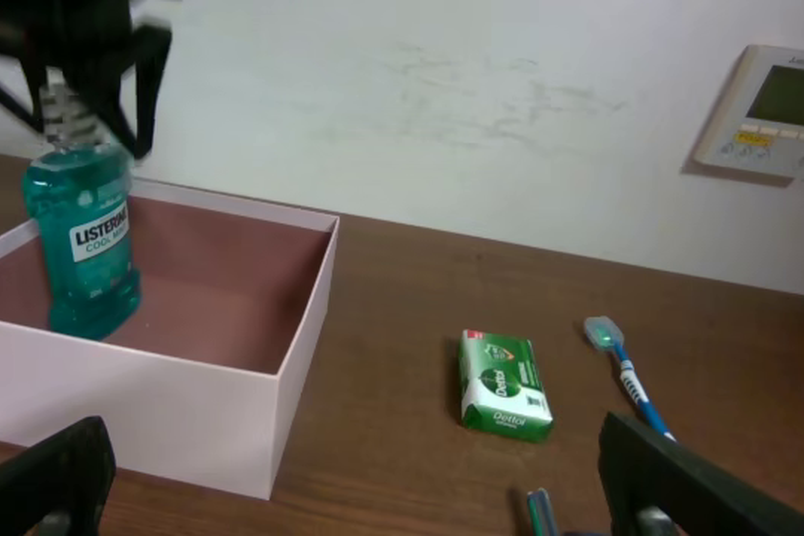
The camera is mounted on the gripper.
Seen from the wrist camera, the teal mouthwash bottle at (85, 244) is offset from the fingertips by 16.6 centimeters to the left.
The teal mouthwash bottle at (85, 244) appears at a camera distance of 30.7 centimeters.
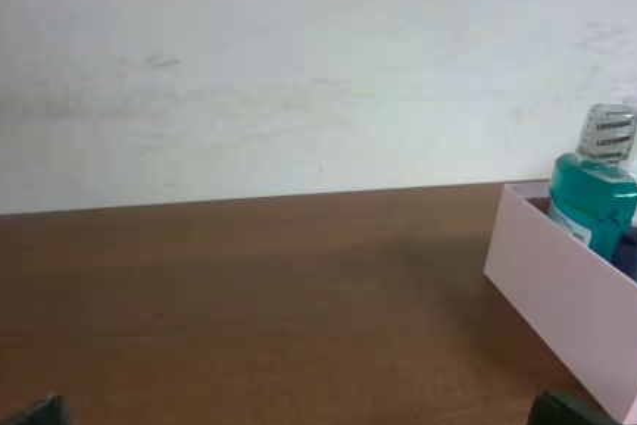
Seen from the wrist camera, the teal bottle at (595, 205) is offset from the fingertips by 20.1 centimeters to the right.
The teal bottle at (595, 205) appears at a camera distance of 33.1 centimeters.
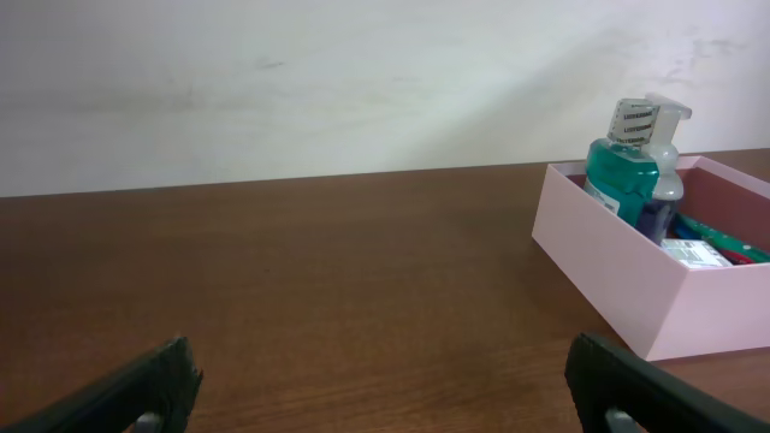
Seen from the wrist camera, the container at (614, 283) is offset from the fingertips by 19.6 centimeters to the right.
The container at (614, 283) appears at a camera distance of 33.4 centimeters.
